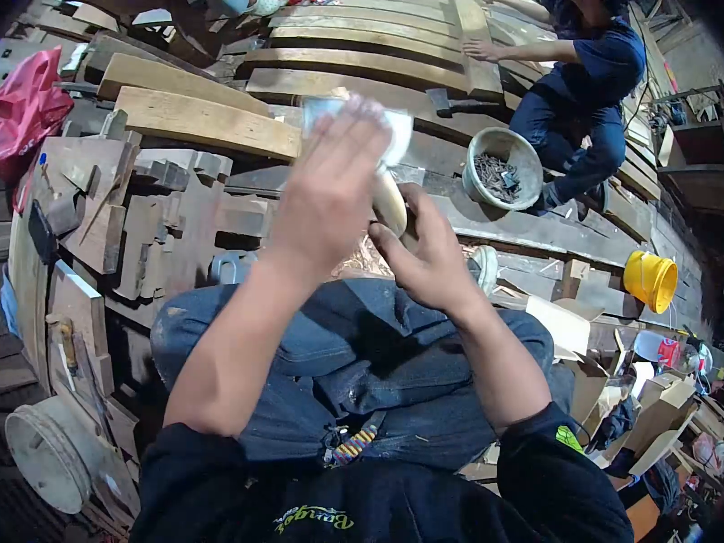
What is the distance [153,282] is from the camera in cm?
48.5

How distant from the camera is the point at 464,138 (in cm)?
88.9

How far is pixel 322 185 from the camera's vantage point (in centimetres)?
19.2

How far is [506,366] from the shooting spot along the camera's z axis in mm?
253

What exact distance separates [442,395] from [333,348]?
0.586 feet

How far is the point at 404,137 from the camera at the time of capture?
213 mm

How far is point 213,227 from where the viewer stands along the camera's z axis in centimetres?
73.8

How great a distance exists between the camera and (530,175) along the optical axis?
0.792 meters

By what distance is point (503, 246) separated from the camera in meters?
0.956

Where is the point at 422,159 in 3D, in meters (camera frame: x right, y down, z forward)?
(0.224, -0.418, 0.962)

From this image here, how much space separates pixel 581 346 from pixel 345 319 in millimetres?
590

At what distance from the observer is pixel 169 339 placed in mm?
253

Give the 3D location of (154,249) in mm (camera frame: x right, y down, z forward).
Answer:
(-432, -49, 464)

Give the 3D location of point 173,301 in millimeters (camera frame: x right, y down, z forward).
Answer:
(-233, 36, 286)

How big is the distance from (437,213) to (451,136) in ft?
2.697
